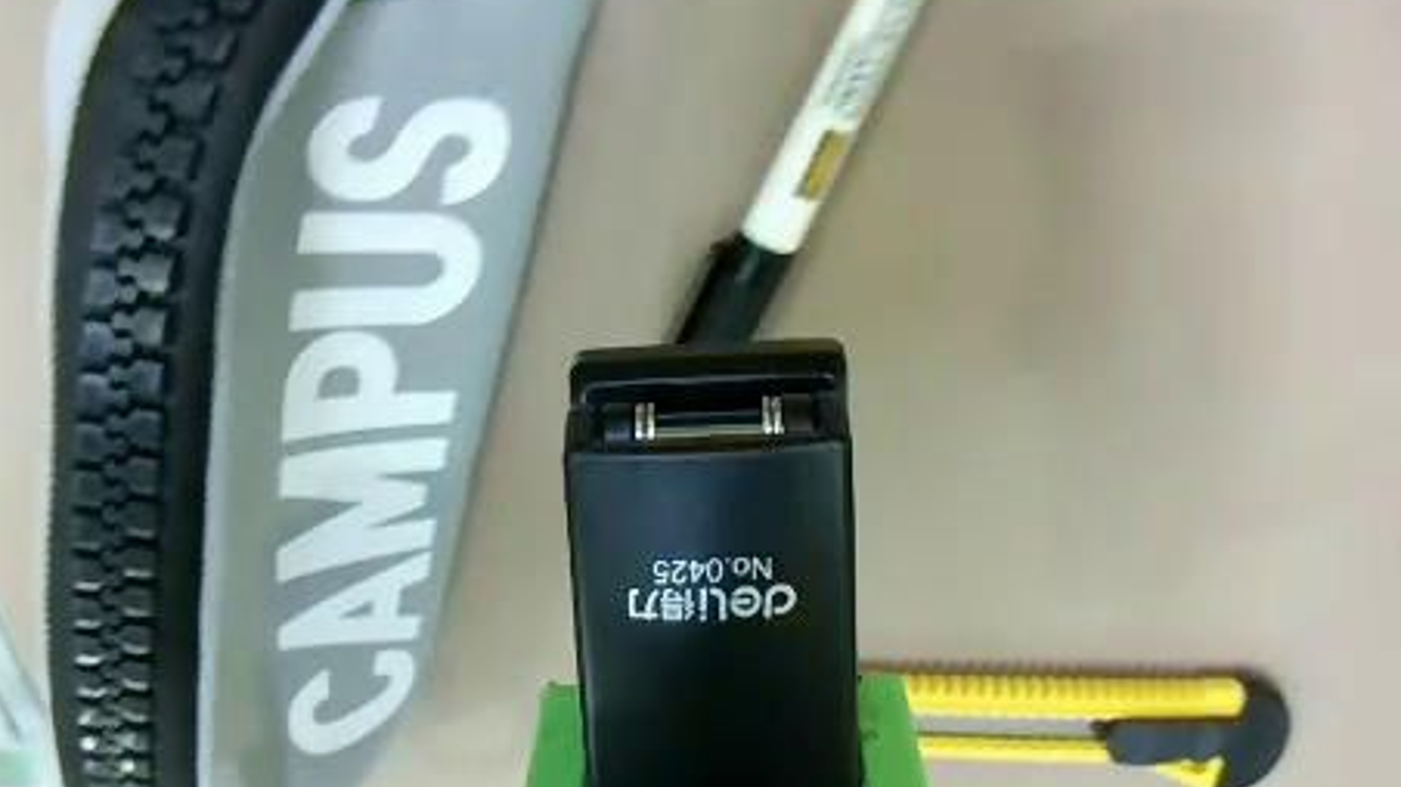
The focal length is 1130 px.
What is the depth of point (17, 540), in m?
0.290
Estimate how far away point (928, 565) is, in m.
0.254
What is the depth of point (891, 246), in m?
0.220
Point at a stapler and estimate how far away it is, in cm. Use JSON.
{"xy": [711, 701], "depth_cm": 11.6}
